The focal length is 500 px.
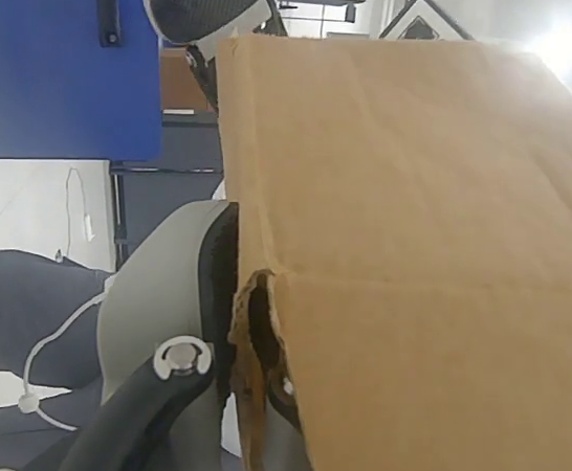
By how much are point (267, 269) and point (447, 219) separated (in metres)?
0.034

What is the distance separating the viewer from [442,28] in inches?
10.56

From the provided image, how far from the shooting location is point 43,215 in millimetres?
2740

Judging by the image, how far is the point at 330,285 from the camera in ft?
0.261

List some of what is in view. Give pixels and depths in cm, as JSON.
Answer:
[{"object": "carton", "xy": [464, 287], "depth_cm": 8.3}]

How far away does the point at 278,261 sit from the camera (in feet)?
0.266

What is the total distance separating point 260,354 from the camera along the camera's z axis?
0.092 m

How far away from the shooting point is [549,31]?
565.6cm

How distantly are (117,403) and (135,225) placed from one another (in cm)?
473.6

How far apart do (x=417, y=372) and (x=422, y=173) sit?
4.1cm

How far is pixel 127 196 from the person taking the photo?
4.553 m

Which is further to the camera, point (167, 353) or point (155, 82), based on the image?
point (155, 82)

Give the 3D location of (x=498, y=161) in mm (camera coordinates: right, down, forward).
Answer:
(42, -15, 103)

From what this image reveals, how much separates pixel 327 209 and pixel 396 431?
38 mm

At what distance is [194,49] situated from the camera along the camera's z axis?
22.0 centimetres

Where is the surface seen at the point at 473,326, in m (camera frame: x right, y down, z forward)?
(0.029, 0.014, 0.079)

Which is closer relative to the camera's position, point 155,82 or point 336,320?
point 336,320
